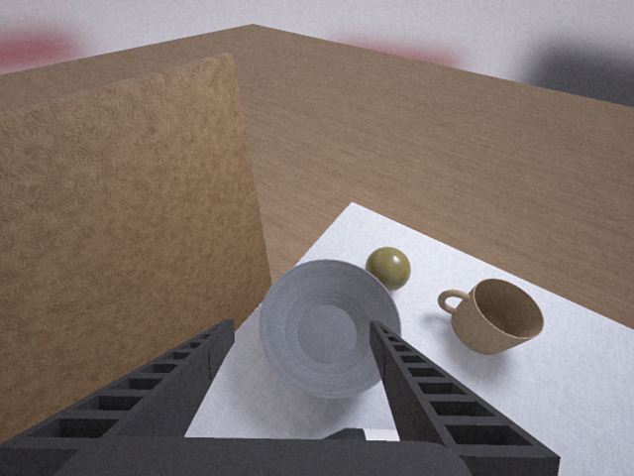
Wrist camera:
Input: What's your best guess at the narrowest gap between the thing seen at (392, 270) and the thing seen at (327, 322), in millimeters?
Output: 10
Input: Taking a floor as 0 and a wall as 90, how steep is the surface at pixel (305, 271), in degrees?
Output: 51
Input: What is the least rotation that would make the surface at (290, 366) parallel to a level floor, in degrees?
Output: 50
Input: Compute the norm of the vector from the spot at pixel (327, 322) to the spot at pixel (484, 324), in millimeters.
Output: 192
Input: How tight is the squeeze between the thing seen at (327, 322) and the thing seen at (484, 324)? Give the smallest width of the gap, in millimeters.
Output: 71
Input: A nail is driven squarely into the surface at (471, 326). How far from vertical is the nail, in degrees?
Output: 88
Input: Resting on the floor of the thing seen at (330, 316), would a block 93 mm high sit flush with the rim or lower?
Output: no
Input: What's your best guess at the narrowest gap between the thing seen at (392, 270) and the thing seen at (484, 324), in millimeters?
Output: 43
